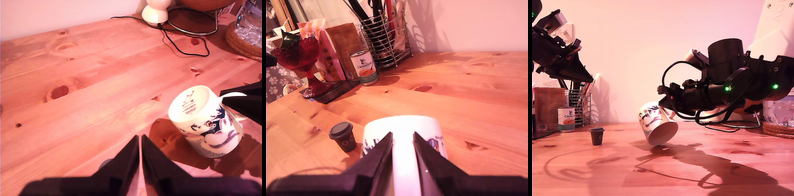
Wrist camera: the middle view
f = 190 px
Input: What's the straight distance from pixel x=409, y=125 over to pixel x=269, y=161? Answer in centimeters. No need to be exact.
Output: ~32 centimeters
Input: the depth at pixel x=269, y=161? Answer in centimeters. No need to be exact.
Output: ~33 centimeters
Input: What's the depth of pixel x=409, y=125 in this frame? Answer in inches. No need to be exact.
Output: ~6 inches
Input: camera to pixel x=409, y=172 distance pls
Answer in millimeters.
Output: ~109 millimeters
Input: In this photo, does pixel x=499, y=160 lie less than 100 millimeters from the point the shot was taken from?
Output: No
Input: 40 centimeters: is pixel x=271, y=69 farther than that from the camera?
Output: Yes
